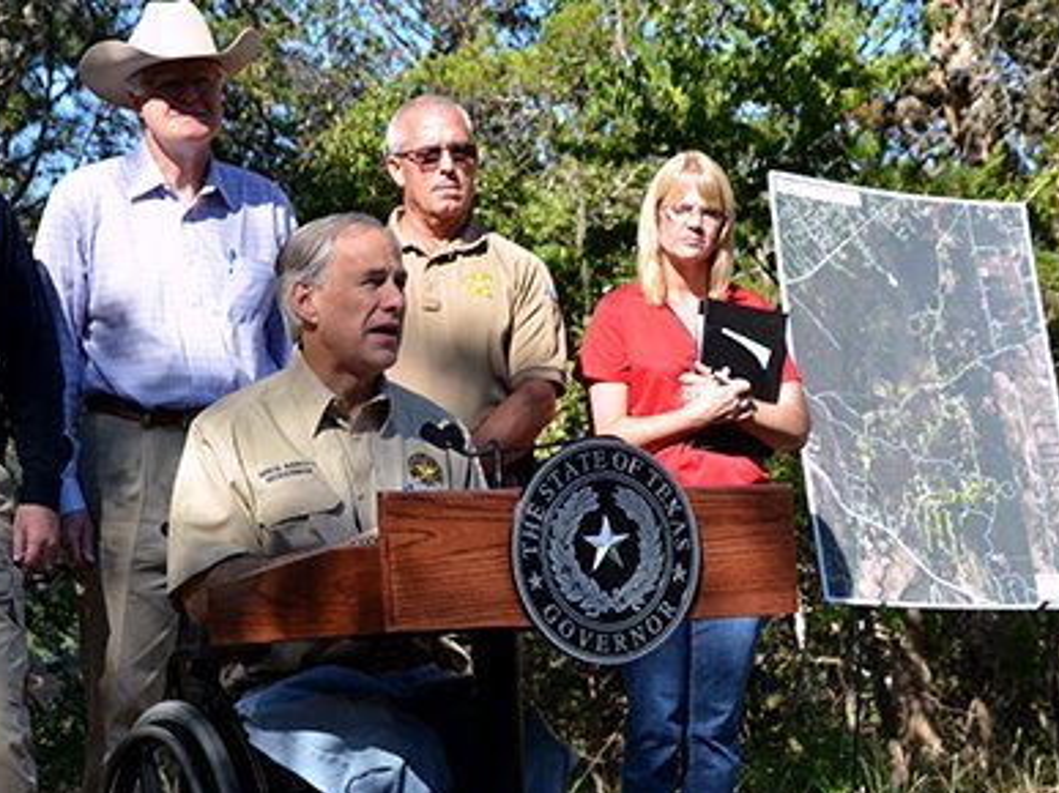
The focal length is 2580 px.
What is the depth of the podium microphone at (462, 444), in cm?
447.9
